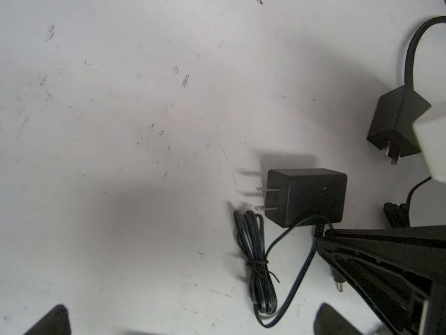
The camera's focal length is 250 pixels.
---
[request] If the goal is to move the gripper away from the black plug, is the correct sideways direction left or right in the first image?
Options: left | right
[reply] left
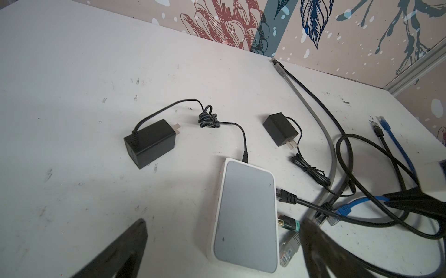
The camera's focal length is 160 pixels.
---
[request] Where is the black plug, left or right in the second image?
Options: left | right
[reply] left
